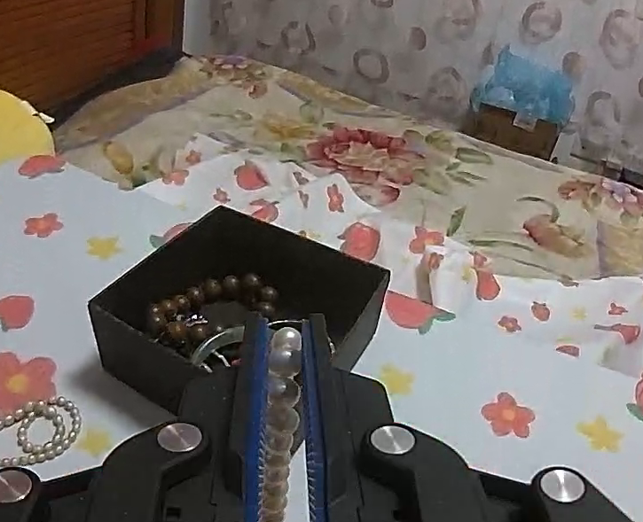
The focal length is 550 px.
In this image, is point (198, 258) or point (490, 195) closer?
point (198, 258)

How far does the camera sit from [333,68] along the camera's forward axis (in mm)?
2174

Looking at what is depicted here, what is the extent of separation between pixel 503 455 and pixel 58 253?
0.348 meters

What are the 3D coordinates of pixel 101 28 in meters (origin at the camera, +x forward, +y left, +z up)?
(1.170, 0.537, 0.560)

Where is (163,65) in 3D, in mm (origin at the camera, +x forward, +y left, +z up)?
(1321, 412, 508)

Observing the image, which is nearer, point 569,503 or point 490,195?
point 569,503

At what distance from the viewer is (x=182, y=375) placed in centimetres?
26.5

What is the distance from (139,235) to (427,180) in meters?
0.859

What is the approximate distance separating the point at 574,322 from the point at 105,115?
99.2 centimetres

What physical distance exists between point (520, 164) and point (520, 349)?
1029 millimetres

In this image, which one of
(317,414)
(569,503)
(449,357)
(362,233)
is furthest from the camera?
(362,233)

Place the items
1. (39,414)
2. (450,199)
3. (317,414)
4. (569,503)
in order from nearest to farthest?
(569,503) → (317,414) → (39,414) → (450,199)

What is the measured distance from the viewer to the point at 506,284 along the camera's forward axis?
850 millimetres

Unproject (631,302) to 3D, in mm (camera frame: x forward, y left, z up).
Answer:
(821, -527, -84)

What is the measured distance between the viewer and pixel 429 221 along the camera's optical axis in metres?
1.054

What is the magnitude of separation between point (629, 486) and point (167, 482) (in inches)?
12.38

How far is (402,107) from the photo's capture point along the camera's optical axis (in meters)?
2.157

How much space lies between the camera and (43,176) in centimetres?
47.6

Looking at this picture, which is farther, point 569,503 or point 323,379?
point 323,379

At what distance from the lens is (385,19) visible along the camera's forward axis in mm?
1984

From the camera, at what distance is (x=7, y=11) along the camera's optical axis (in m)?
0.884

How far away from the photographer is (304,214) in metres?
0.872

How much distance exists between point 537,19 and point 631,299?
1385 mm
